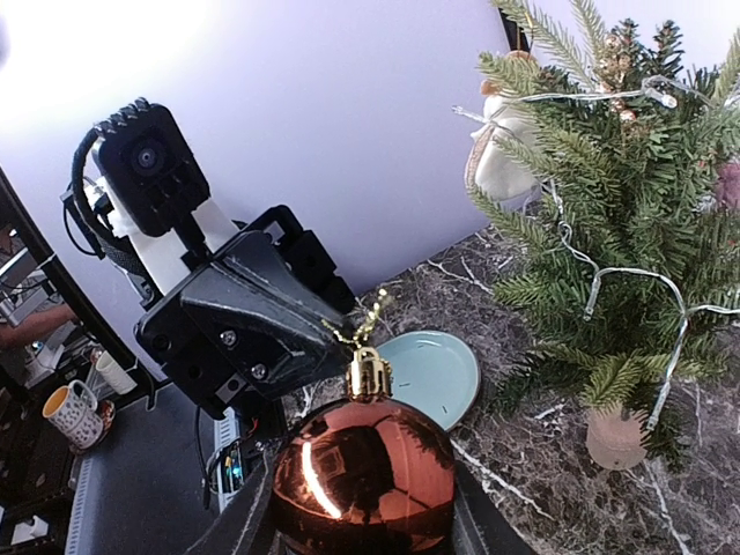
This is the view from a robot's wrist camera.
Input: depth of the point at [467, 50]
Give it in cm. Round it.
Output: About 68 cm.
Input: Which has more distance from the camera: the point at [130, 390] or the point at [108, 50]?
Output: The point at [130, 390].
Input: Less than 130 cm between the lens and the point at [378, 66]? (yes/no)
Output: Yes.
